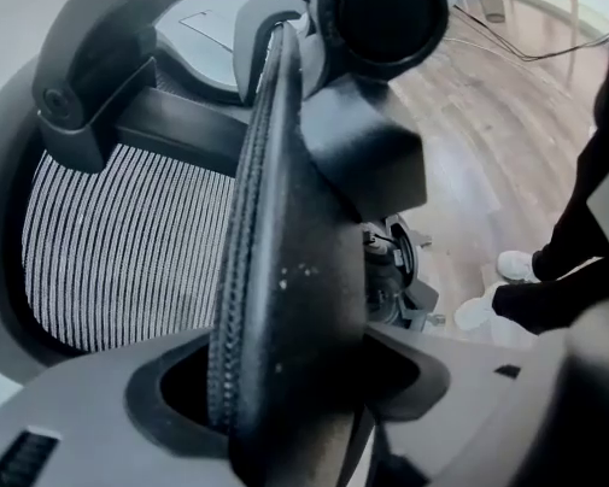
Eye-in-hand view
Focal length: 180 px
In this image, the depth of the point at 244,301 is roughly 7.3 centimeters.
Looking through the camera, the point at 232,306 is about 7.4 centimeters away.
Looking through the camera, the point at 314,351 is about 8.5 centimeters away.
